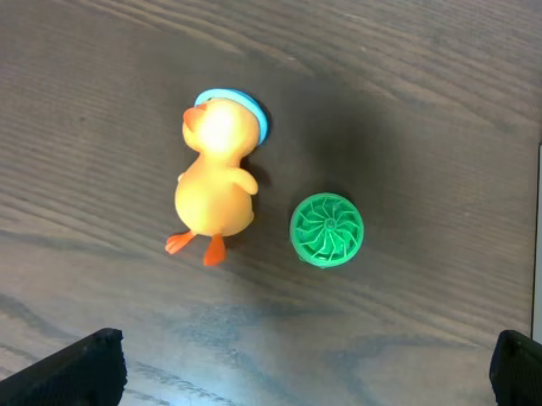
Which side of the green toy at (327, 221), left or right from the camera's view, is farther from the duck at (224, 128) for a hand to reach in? Right
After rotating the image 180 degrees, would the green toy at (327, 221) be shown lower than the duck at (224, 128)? No
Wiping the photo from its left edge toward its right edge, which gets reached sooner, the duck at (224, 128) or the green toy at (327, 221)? The duck
